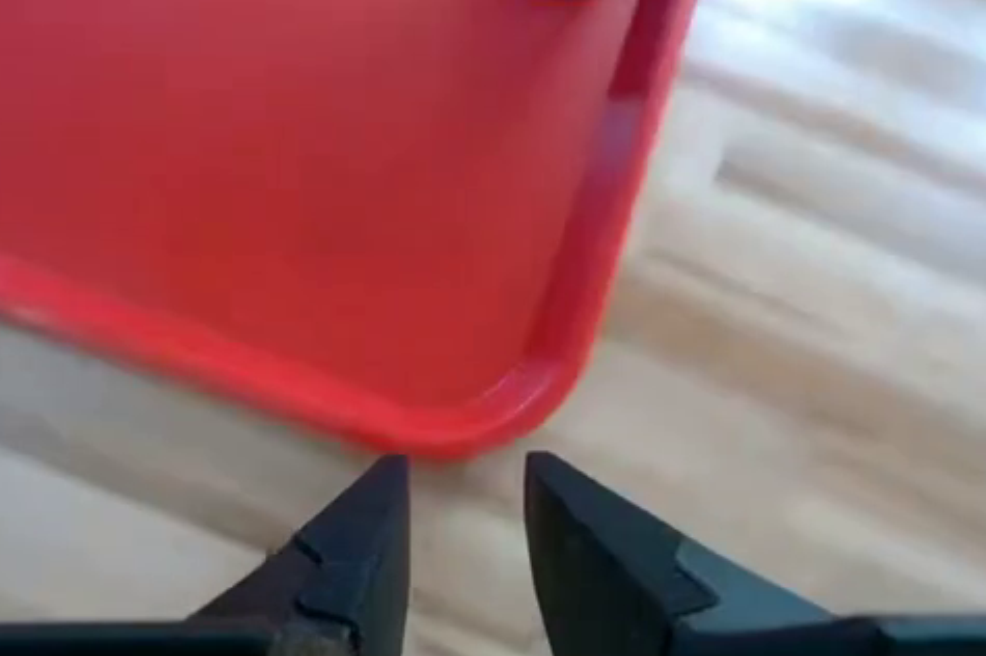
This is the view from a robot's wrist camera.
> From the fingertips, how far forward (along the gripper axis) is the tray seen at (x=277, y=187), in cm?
20.0 cm.
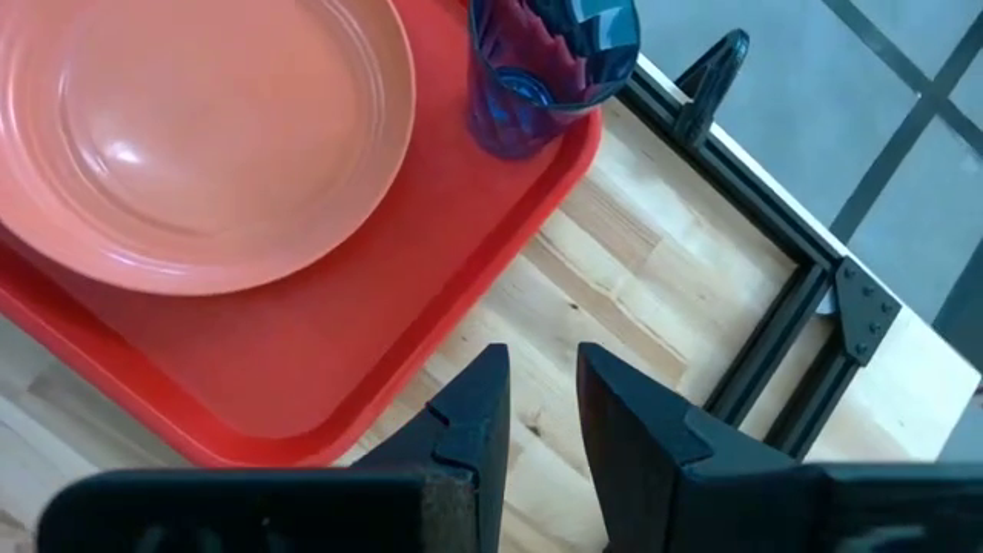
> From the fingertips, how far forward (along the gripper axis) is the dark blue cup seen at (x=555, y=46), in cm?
23.6 cm.
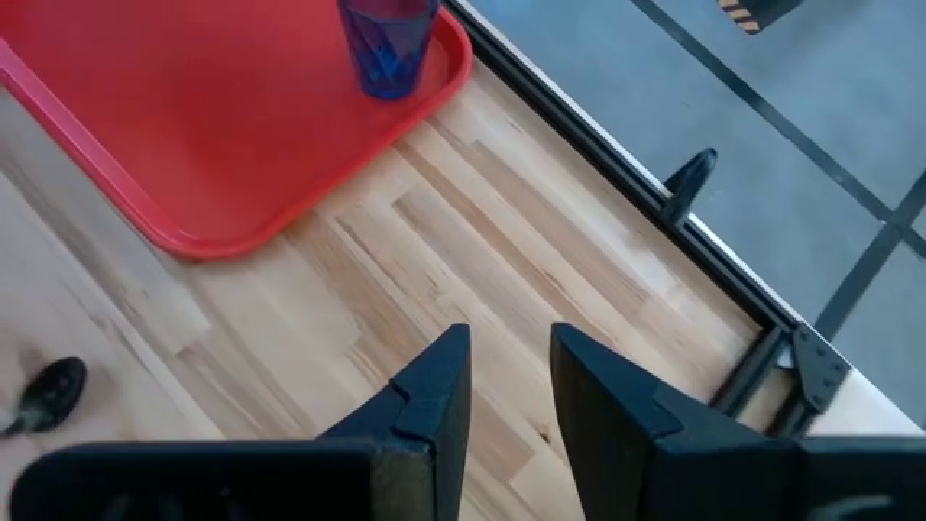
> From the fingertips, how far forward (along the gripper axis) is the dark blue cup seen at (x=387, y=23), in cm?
30.9 cm.
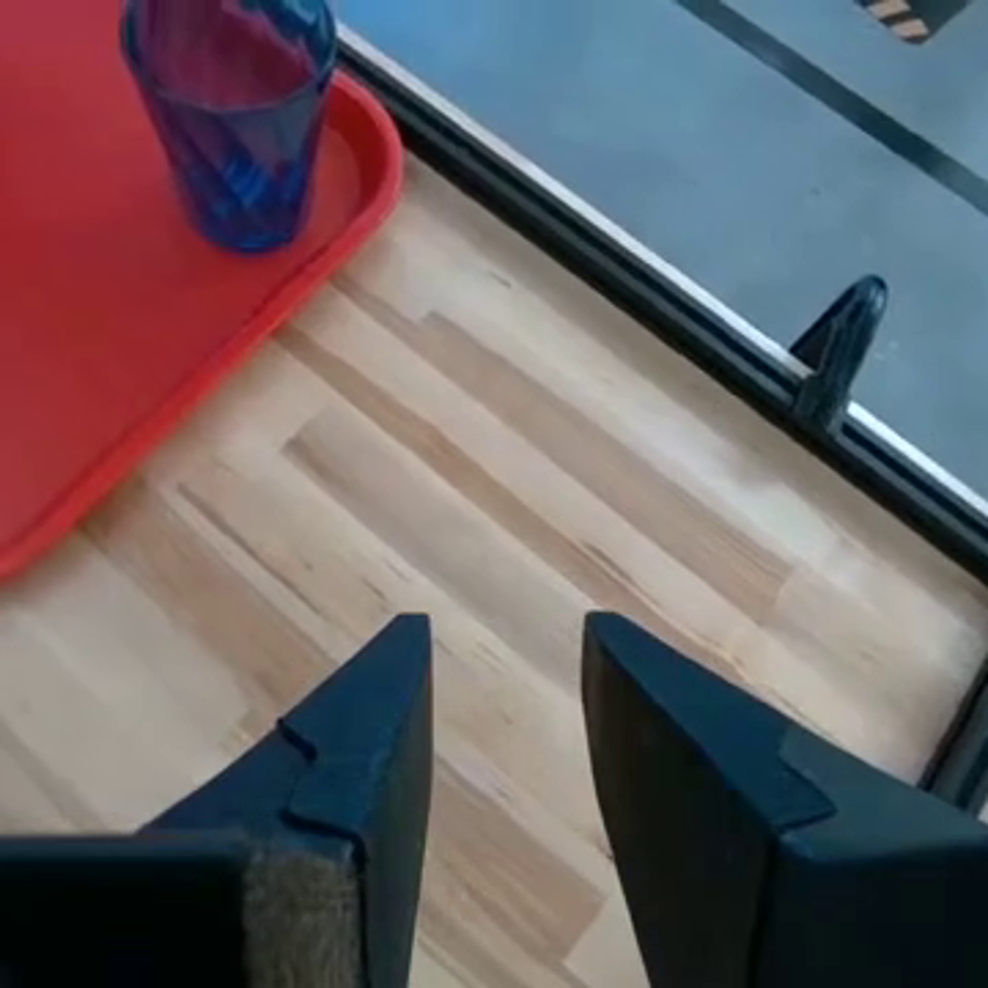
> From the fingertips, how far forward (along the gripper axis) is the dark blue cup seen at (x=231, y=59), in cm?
37.0 cm.
